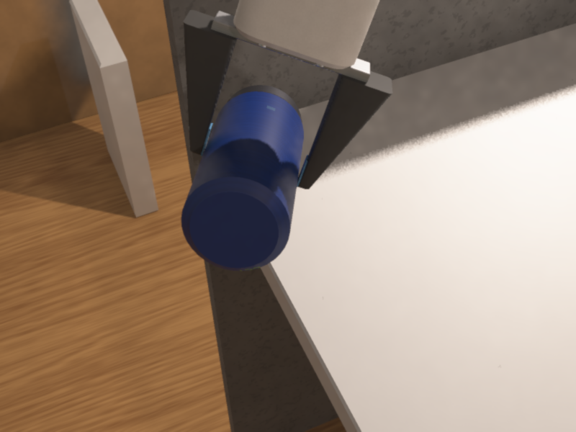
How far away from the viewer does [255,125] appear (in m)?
0.502

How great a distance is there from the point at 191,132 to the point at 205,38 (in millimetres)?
64

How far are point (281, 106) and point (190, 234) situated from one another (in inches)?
4.94

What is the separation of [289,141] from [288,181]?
4.4cm

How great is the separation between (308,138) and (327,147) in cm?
21.6

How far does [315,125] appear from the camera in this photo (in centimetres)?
72.2

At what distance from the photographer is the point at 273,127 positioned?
50.8 centimetres

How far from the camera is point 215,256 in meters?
0.465

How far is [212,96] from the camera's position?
48.5 centimetres

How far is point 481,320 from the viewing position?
0.586 meters

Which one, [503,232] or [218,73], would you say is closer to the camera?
[218,73]

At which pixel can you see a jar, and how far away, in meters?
[246, 181], 0.444 meters

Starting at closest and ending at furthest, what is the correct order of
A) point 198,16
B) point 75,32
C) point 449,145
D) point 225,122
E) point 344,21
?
1. point 344,21
2. point 198,16
3. point 225,122
4. point 449,145
5. point 75,32

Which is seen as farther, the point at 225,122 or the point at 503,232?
the point at 503,232

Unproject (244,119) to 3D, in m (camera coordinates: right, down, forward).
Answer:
(-0.027, -0.060, 0.509)

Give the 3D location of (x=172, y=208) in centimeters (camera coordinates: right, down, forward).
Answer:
(-21.3, -1.4, 151.4)

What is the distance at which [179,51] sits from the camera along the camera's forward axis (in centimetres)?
63.8

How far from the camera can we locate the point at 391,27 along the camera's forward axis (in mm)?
713
